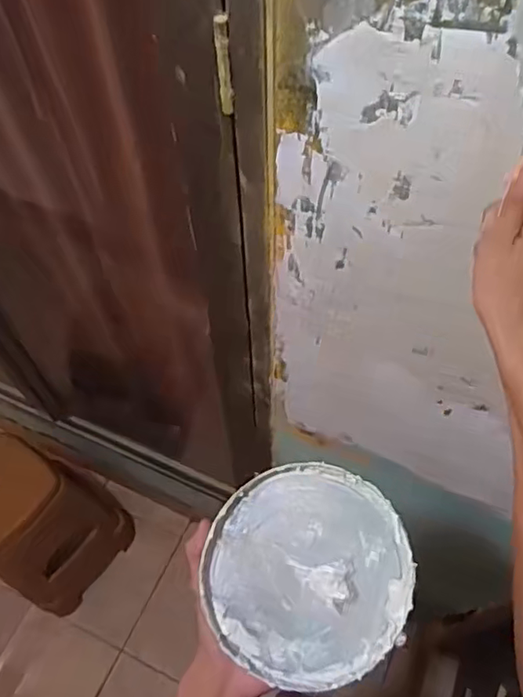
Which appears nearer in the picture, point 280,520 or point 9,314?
point 280,520

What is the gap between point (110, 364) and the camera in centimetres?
170.8

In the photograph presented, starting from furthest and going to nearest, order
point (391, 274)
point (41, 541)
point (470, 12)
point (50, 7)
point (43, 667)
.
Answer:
point (43, 667)
point (41, 541)
point (50, 7)
point (391, 274)
point (470, 12)

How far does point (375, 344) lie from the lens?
708 millimetres

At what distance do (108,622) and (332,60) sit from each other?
1777 millimetres

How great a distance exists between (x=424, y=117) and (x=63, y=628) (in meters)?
1.813

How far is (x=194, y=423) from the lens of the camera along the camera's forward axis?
198.4 cm

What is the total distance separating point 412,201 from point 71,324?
1.256m

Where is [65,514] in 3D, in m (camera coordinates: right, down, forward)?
(-0.538, 0.456, 1.519)

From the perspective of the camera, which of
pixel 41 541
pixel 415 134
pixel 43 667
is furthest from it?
pixel 43 667

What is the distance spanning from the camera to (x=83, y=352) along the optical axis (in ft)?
5.438

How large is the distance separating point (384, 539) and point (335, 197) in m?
0.321

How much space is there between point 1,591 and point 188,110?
219.6 centimetres

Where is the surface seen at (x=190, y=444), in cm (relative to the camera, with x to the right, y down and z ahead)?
(-25.9, 34.8, 202.3)

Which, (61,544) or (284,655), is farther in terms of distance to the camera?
(61,544)

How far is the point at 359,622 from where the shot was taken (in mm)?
392

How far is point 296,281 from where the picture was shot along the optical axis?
26.82 inches

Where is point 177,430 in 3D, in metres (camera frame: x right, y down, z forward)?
(-0.297, 0.293, 1.978)

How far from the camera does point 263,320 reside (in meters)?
0.787

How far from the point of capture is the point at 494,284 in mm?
366

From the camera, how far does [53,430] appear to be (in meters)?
1.841

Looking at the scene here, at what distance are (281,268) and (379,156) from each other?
207 mm

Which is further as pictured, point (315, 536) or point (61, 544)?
point (61, 544)
